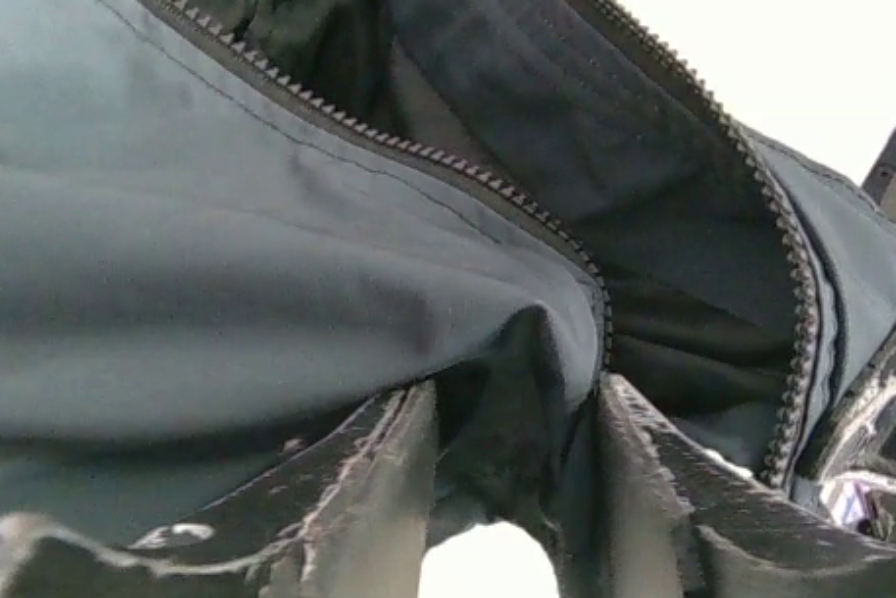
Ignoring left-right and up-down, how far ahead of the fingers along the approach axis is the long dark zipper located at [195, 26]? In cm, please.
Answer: 9.3cm.
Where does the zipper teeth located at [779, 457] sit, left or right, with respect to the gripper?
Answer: Right.
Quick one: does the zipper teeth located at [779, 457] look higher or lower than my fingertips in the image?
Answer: Lower.
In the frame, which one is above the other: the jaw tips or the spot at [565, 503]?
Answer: The jaw tips.
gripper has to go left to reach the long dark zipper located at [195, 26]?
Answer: Yes.
